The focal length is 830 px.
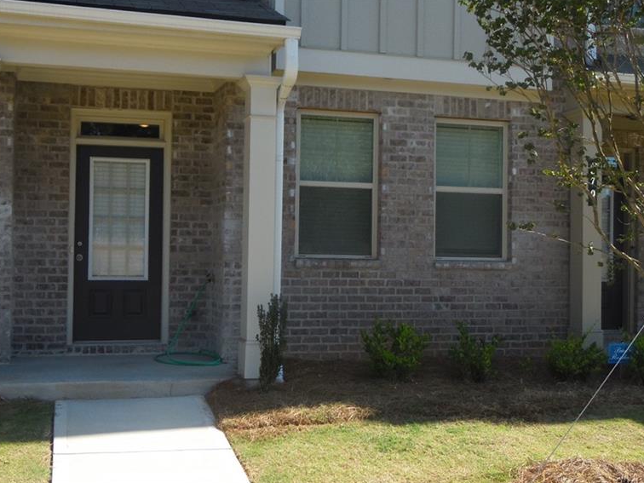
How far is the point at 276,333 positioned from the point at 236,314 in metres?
1.01

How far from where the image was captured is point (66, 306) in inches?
340

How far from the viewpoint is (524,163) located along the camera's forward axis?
371 inches

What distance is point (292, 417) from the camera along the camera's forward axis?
21.7 feet

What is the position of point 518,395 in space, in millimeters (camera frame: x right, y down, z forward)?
(1779, 1399, 7591)

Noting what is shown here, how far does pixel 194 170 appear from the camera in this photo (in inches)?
356

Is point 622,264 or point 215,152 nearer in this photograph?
point 622,264

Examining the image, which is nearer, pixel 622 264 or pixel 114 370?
pixel 622 264

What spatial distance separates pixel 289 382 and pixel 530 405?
85.1 inches

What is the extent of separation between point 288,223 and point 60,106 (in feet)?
8.90

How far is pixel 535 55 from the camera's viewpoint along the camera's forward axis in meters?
5.45

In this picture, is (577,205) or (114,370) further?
(577,205)

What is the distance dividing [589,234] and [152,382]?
507cm

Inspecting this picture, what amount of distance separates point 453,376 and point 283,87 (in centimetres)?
331

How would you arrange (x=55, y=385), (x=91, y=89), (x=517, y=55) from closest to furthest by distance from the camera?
(x=517, y=55) < (x=55, y=385) < (x=91, y=89)

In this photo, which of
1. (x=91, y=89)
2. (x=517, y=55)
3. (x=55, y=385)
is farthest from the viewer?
(x=91, y=89)

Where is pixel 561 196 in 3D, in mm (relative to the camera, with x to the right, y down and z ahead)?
(2740, -517, 9593)

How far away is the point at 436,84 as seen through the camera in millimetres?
9106

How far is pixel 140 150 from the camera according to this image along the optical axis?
354 inches

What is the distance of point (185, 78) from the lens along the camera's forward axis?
27.8 ft

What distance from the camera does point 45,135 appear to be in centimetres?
859

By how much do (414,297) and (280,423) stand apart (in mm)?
2957

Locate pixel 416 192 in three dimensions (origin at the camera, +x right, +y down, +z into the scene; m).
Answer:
(1.03, -0.53, 9.06)
